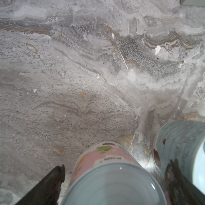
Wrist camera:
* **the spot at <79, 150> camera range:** 134 mm
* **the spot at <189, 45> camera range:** 155 mm
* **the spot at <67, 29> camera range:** 145 mm
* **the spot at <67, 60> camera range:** 142 mm
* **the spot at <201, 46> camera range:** 156 mm
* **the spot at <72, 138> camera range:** 135 mm
